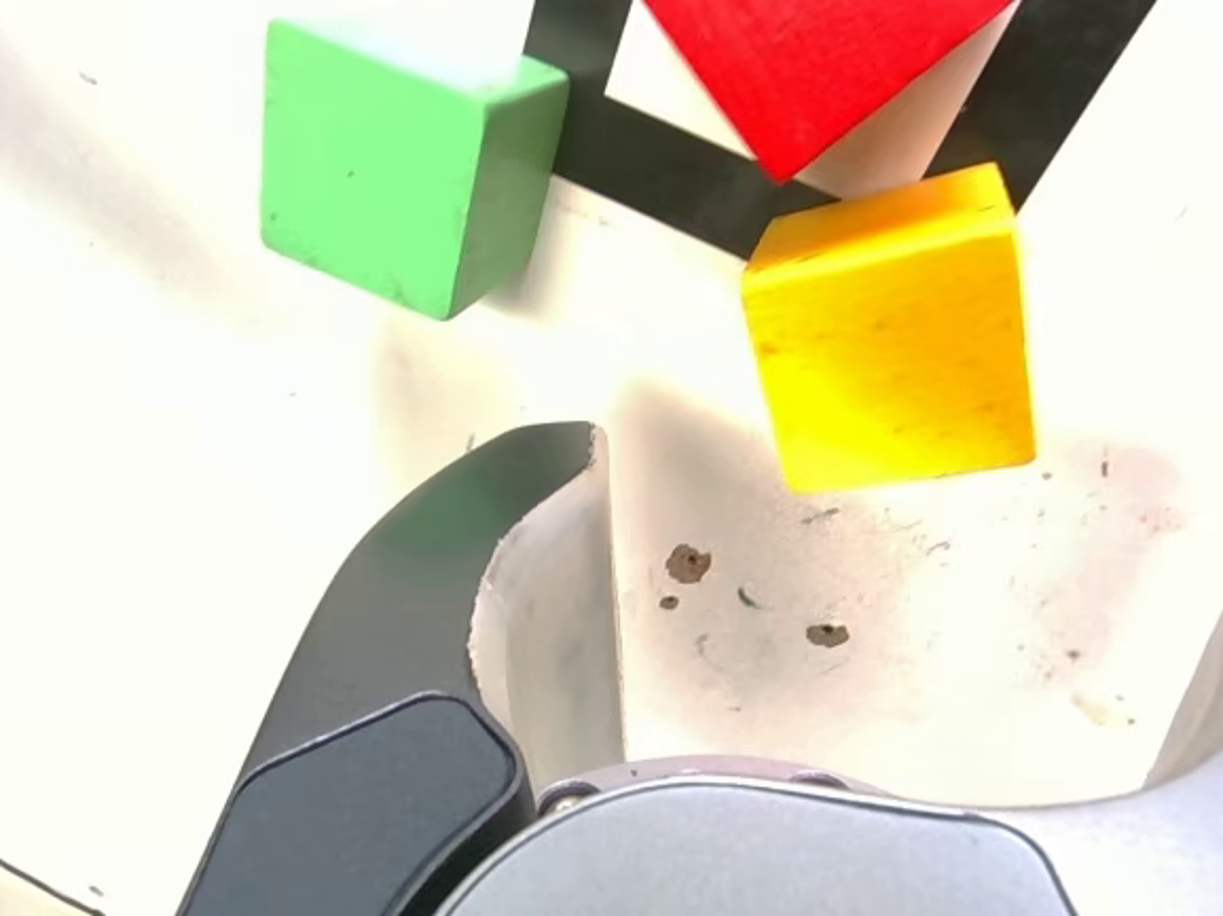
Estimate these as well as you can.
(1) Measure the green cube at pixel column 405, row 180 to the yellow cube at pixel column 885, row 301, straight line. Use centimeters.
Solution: About 8.1 cm.
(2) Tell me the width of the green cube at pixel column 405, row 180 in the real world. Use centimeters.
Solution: The green cube at pixel column 405, row 180: about 5.4 cm.
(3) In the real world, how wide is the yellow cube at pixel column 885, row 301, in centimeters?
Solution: Around 3.9 cm, I'd say.
